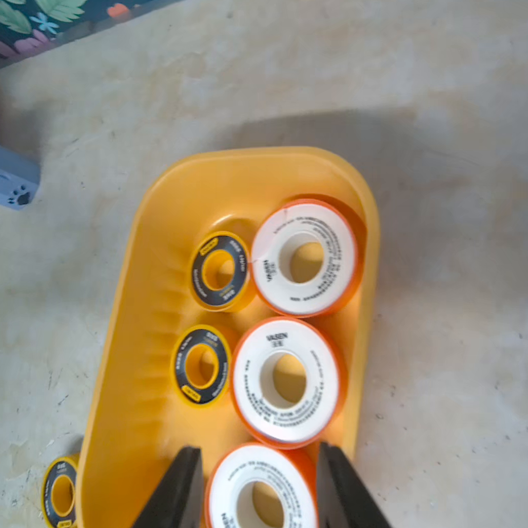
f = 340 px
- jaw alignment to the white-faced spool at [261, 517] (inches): 0.4 right / 5.4 down
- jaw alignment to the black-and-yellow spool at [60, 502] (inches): 6.1 left / 7.9 down
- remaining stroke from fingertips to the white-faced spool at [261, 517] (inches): 2.6
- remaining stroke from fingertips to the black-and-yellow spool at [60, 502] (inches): 4.4
